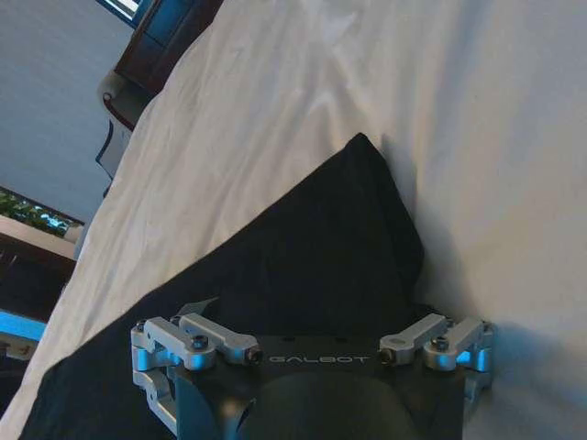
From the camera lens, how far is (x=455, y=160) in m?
0.178

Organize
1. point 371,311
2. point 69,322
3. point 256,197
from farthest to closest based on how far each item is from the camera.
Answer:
point 69,322
point 256,197
point 371,311

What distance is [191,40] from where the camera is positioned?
8.937ft

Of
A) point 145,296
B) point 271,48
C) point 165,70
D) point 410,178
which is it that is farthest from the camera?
point 165,70

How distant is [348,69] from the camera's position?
1.033ft

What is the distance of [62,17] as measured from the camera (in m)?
2.930

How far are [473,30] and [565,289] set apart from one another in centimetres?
15.3

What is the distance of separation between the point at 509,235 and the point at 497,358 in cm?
4.8

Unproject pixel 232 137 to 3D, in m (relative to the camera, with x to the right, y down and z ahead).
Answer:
(-0.071, -0.109, 0.451)

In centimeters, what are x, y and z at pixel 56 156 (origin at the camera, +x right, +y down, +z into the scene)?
(-243.4, -70.5, 372.4)

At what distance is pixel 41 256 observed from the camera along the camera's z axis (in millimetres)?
4579

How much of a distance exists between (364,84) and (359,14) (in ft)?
0.358

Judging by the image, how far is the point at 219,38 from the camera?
89.5cm

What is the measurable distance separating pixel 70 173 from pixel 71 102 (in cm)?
84.9

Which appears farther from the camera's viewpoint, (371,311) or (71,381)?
(71,381)

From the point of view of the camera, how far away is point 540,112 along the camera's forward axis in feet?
0.493

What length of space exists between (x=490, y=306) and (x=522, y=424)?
0.130ft

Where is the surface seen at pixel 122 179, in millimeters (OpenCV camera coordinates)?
(-524, -140, 1125)

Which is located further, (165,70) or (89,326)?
(165,70)

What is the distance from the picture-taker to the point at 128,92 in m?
2.936

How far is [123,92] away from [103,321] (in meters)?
2.820

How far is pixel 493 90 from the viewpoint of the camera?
17.4 centimetres

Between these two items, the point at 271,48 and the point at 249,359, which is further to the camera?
the point at 271,48
